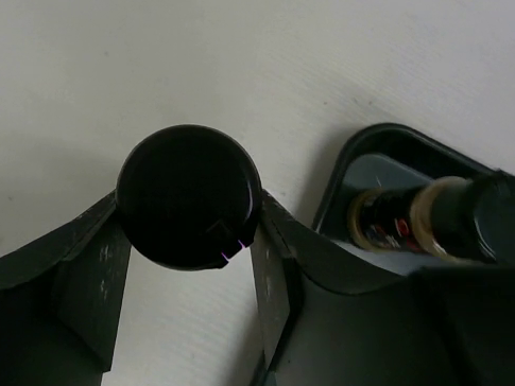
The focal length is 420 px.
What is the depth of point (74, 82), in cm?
25.7
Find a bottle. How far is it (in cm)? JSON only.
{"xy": [488, 217], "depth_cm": 16.8}
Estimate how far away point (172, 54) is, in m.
0.269
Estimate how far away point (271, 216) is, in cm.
11.3
